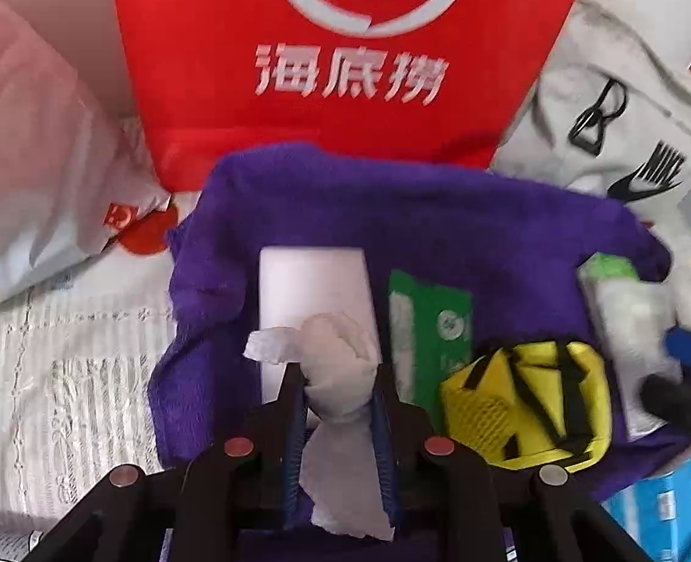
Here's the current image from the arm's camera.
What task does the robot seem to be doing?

It seems to be picking up or placing a crumpled tissue among items on a purple cloth.

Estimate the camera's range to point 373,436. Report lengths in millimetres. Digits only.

116

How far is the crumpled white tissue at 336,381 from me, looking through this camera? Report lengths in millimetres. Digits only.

110

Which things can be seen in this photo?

Gripper, crumpled tissue, purple cloth, white box, green packet, yellow-and-black item, red bag, plastic bag

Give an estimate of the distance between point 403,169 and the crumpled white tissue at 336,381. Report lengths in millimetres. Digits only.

149

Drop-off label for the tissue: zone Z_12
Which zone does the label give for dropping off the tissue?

The label says the tissue goes to zone Z_12.

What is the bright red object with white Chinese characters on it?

A red bag

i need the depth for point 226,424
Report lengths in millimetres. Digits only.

127

